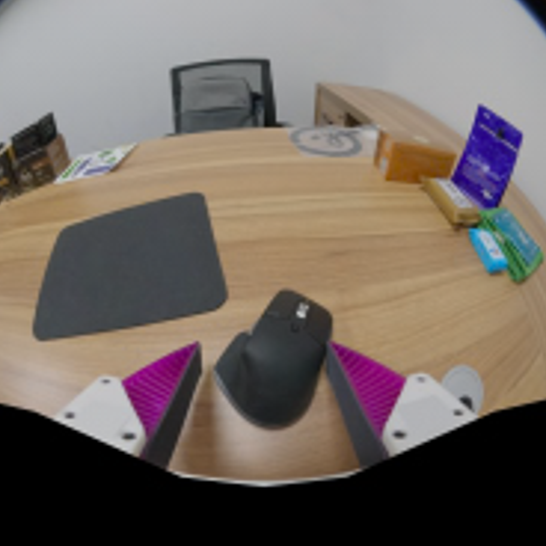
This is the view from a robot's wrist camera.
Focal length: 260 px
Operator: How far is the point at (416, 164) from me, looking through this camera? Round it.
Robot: roughly 38 cm
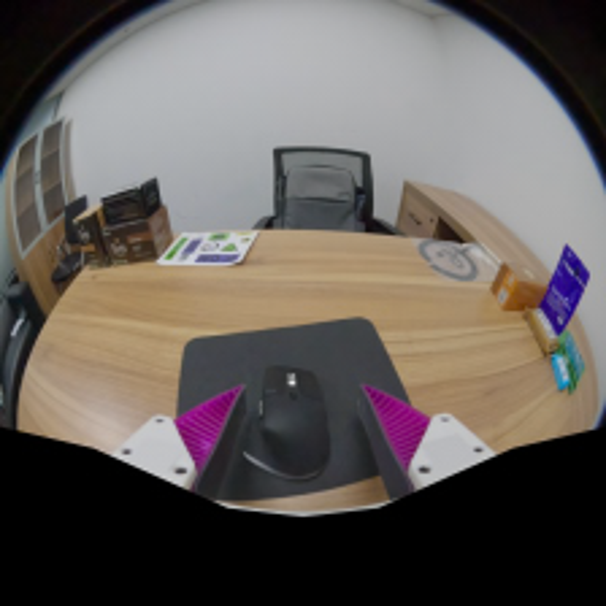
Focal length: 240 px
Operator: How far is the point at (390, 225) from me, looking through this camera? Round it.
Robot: roughly 93 cm
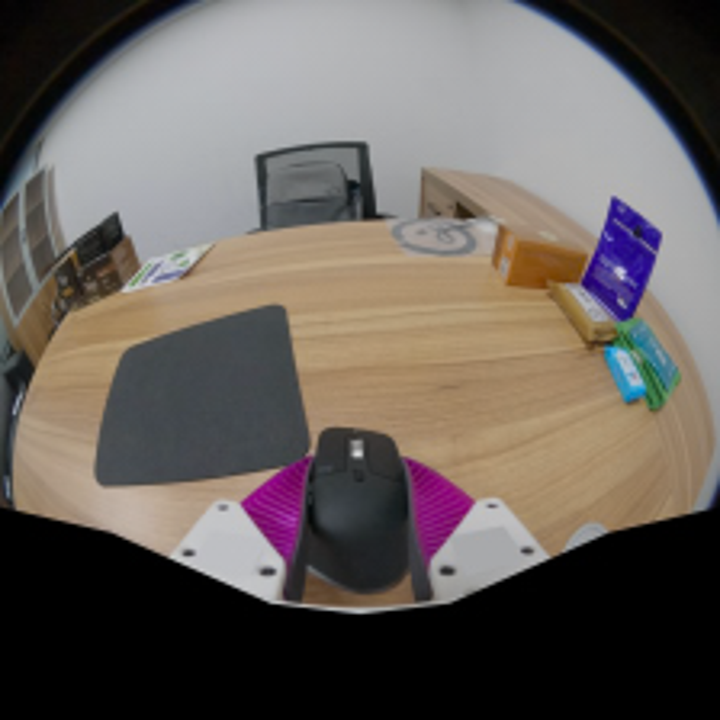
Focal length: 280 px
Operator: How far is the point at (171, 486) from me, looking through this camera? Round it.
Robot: roughly 18 cm
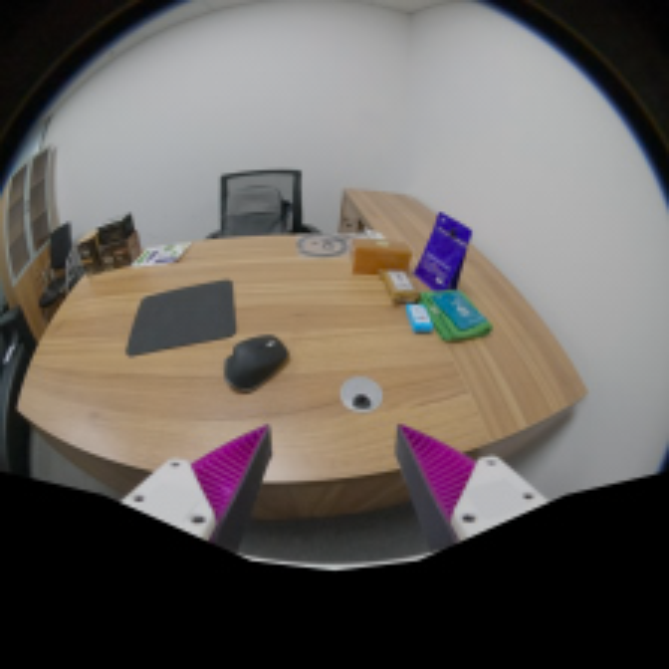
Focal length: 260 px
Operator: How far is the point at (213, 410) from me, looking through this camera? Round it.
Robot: roughly 36 cm
